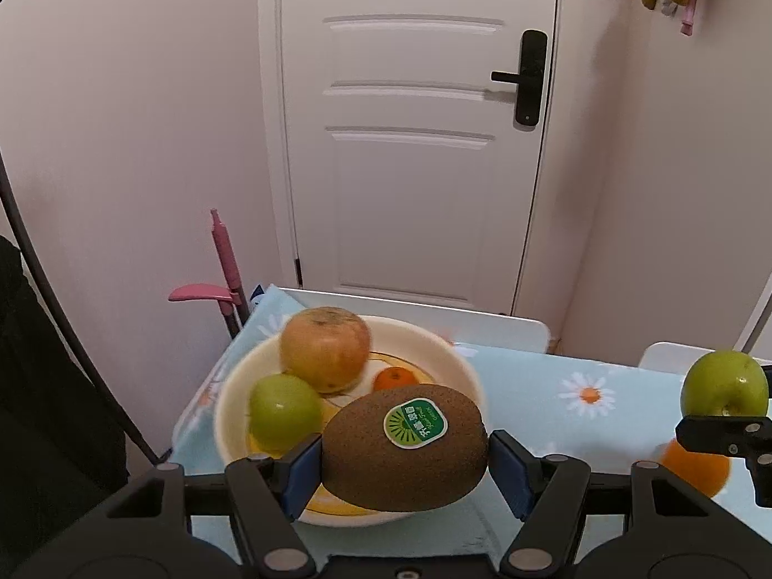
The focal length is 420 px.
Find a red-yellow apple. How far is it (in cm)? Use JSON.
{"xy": [325, 348], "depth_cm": 30.0}
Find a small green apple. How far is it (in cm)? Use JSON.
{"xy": [284, 412], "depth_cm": 27.0}
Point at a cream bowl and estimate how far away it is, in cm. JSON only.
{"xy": [458, 359], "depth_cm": 33.7}
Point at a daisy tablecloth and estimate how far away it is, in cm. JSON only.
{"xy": [569, 418], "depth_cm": 33.4}
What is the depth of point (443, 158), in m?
1.104
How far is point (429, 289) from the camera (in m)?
1.414
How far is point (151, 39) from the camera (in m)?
0.541
